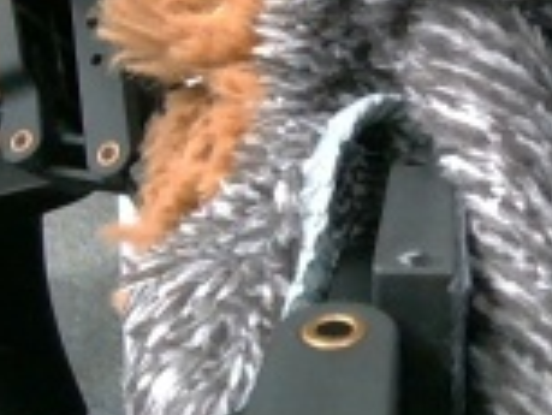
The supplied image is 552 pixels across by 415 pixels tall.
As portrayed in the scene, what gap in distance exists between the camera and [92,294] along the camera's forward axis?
5.219 ft

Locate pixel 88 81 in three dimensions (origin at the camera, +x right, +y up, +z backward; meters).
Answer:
(-0.042, 0.029, -0.192)

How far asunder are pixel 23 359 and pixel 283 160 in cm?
54.9

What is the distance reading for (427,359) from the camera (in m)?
0.07

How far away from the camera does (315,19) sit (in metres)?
0.10

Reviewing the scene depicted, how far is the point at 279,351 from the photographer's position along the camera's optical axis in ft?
0.22

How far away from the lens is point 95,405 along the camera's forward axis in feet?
4.51

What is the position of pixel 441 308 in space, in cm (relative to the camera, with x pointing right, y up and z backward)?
(1.5, -0.9, -7.1)

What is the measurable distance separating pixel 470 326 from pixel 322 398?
0.075 feet

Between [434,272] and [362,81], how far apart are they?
0.113 ft

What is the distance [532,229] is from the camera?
0.248 ft

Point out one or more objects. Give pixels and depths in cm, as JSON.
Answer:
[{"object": "cloth", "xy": [546, 164], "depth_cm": 7.8}]

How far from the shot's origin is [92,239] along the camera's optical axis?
1.72 m

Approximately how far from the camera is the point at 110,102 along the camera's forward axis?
18.7 cm
